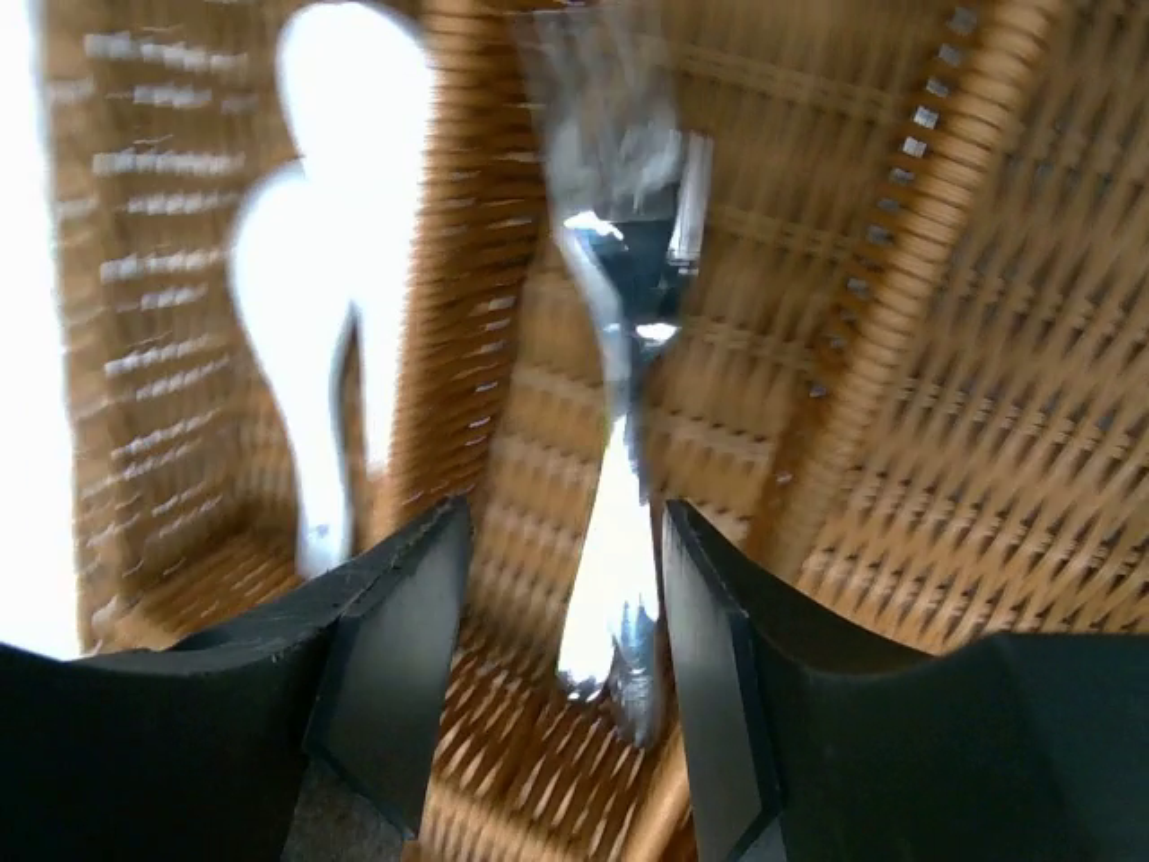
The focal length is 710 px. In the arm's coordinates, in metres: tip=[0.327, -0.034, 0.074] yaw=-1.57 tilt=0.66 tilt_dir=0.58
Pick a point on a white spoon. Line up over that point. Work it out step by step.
White spoon: pixel (325, 270)
Spot straight below the gripper: (636, 445)
Offset right in the picture ≈ -0.085 m
Offset up in the picture ≈ 0.044 m
Picture right, in the arm's axes = (cos(yaw), sin(yaw)) = (cos(-1.57), sin(-1.57)) = (0.001, -1.000)
Picture up, in the arm's axes = (-sin(yaw), cos(yaw)) = (1.000, 0.001)
Move = offset right × picture right + offset up × picture up = -0.085 × (0.001, -1.000) + 0.044 × (1.000, 0.001) = (0.044, 0.085) m
New position = tip + move = (0.327, -0.034) + (0.044, 0.085) = (0.371, 0.051) m
Distance to move = √(0.044² + 0.085²) = 0.096 m
Already lined up (within 0.02 m)? 0.096 ≥ 0.02, so no
